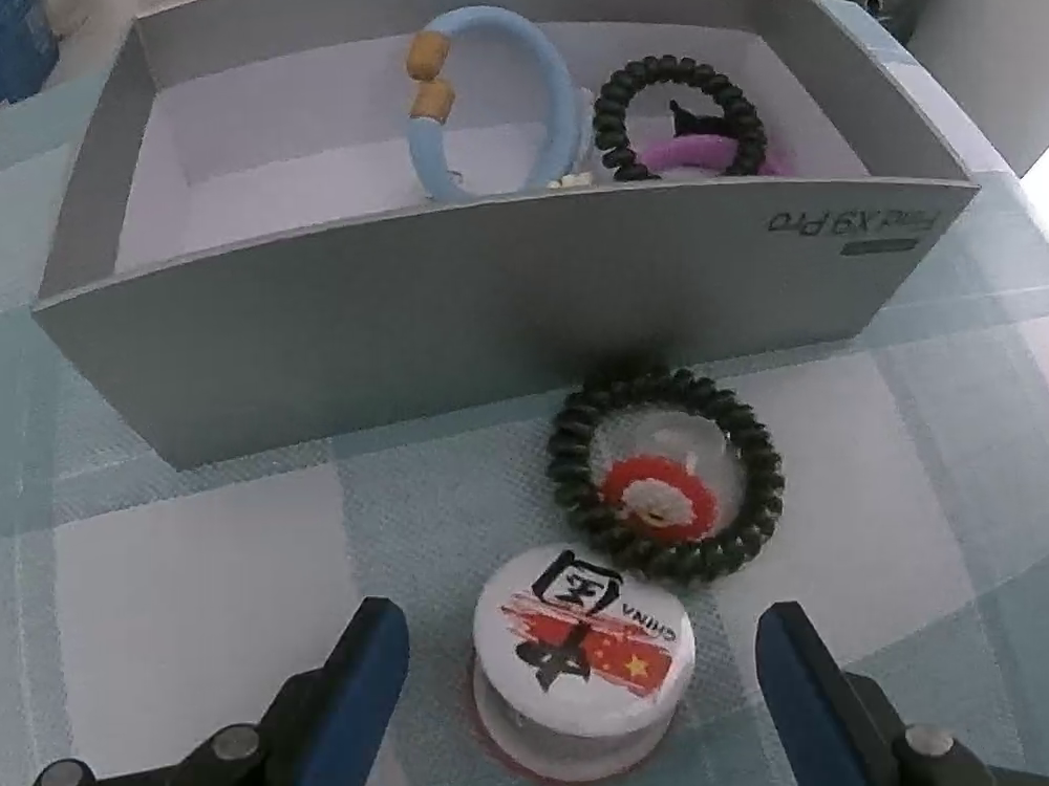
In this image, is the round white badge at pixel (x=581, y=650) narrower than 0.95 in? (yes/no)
no
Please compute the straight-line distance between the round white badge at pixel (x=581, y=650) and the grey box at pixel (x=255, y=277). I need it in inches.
3.2 in
